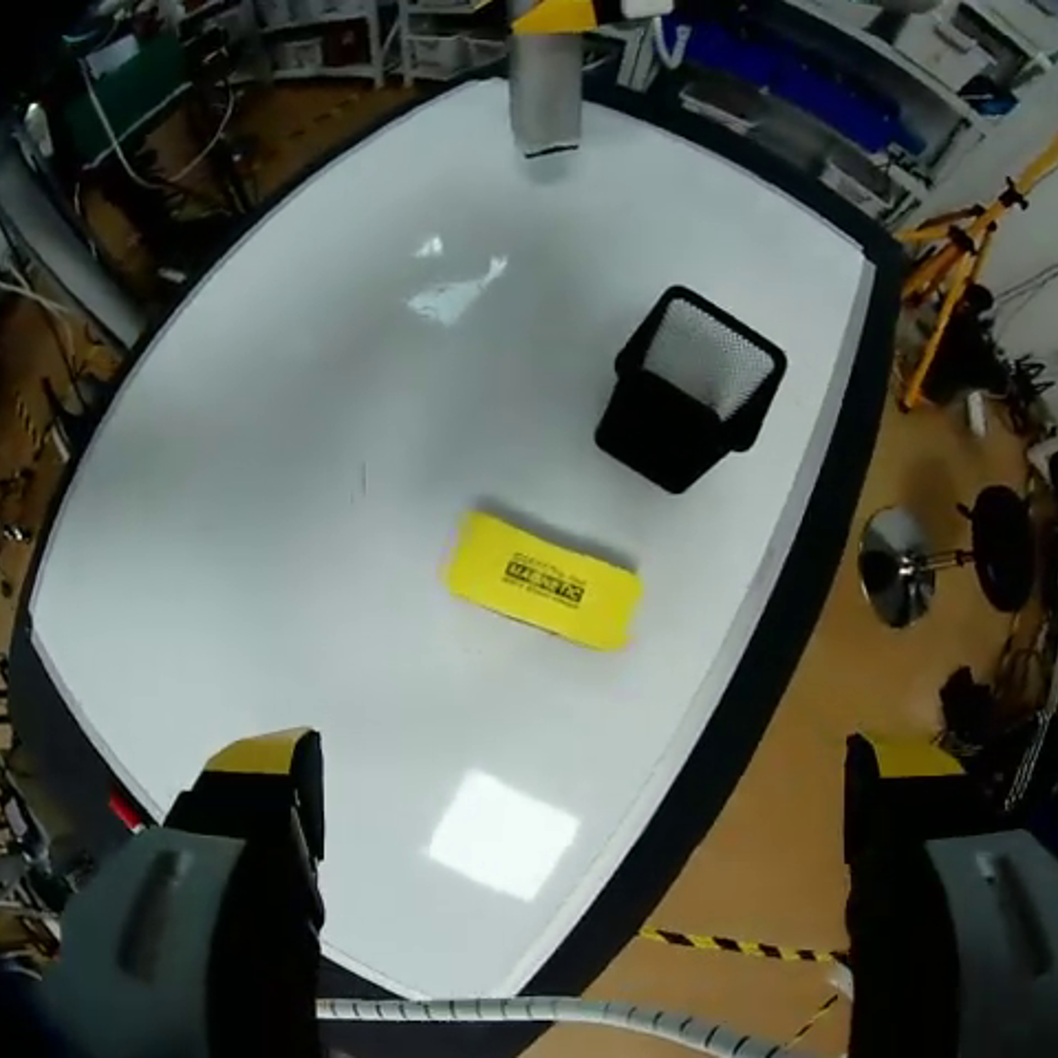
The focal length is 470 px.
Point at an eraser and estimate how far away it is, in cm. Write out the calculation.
Location: (545, 578)
Opposite edges: (452, 547), (633, 618)
Size in pixels = sqrt((633 - 452)^2 + (618 - 547)^2) = 194 px
Actual size ≈ 11.1 cm
Distance = focal length * actual size / size in pixels = 470 * 11.1 / 194 = 26.9 cm
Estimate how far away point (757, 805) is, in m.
1.04
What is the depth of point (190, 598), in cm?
24.8
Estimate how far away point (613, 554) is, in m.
0.30
